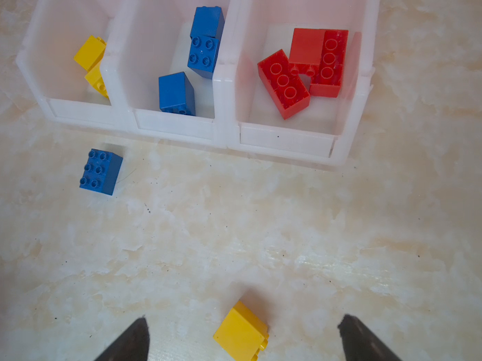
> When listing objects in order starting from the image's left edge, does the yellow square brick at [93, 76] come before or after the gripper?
before
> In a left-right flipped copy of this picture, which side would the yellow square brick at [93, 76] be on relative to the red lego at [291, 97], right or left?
right
